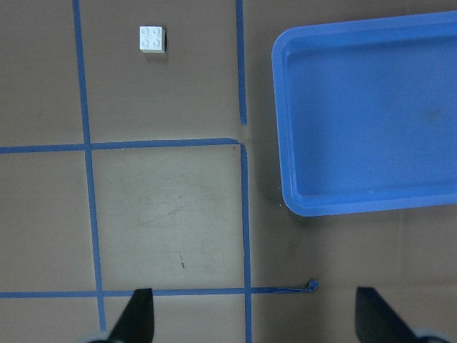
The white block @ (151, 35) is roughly 4 centimeters across.
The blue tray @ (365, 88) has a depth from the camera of 49 centimeters.
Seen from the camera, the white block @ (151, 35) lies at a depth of 47 centimeters.
